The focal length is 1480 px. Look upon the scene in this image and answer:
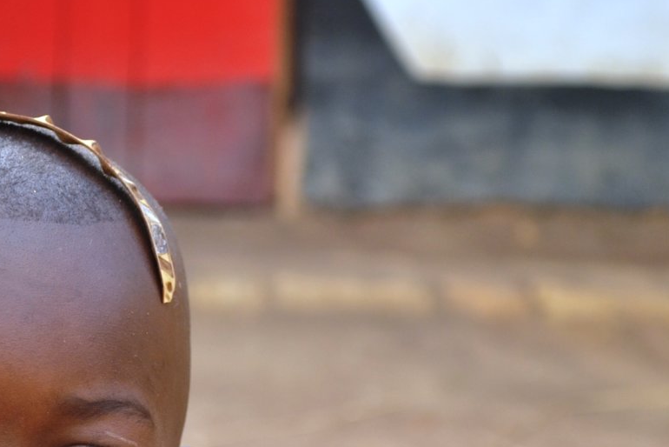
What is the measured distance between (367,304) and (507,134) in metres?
1.04

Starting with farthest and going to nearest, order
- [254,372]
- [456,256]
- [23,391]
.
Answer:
[456,256], [254,372], [23,391]

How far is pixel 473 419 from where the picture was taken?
4.44 meters

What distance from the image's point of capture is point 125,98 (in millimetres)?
5961

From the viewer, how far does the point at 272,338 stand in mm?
4944

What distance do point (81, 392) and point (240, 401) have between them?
3.28 meters

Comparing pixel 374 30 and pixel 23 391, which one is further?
pixel 374 30

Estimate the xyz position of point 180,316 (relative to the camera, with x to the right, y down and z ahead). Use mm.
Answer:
(-144, 87, 1375)

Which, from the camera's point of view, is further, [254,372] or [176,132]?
[176,132]

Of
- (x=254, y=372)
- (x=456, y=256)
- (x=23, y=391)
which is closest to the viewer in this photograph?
(x=23, y=391)

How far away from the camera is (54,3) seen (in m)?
5.90

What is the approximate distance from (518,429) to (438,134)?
171 centimetres

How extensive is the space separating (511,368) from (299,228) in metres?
1.29

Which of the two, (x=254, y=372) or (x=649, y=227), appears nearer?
(x=254, y=372)

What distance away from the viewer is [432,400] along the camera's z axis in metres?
4.57

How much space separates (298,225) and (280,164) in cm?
29

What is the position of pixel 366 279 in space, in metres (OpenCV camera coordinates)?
(0.11, 0.20, 5.19)

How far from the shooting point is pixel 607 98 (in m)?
5.74

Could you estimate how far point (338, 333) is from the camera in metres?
5.00

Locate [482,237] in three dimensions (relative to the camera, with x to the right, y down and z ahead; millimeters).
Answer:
(569, 56, 5695)

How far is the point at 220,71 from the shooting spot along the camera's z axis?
596 centimetres

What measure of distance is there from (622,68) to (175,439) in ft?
15.0

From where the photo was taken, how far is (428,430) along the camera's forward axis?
4358 mm
